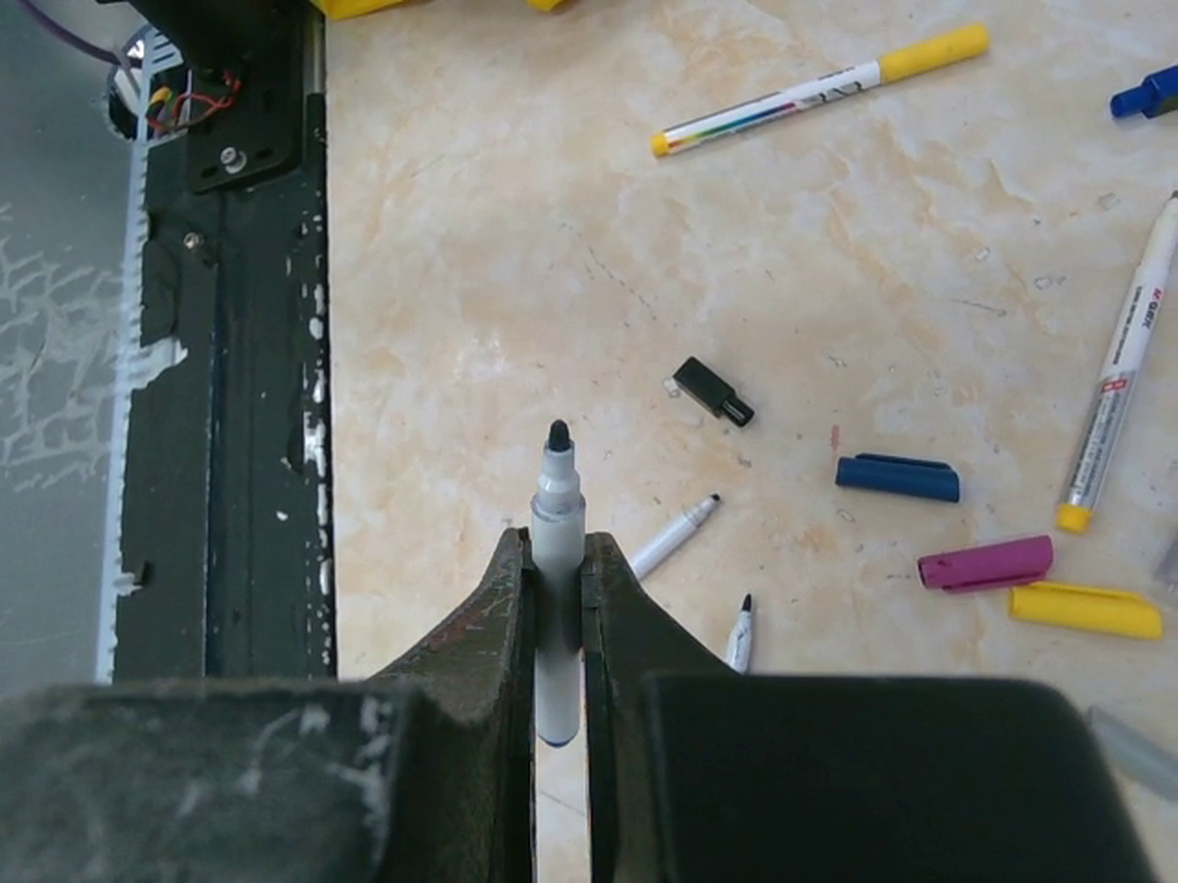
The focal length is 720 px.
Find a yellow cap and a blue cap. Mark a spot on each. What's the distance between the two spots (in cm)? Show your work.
Yellow cap: pixel (1064, 606), depth ≈ 23.3 cm
Blue cap: pixel (926, 479), depth ≈ 25.4 cm
Offset in the image plane ≈ 5.4 cm
Depth offset = 25.4 - 23.3 = 2.1 cm
Total distance = √(offset in the image plane² + depth offset²) = √(5.4² + 2.1²) = 5.8 cm
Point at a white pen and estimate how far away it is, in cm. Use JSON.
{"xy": [689, 523], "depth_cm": 27.8}
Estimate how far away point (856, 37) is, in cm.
31.5
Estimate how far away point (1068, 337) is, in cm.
26.1
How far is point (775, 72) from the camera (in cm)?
32.3
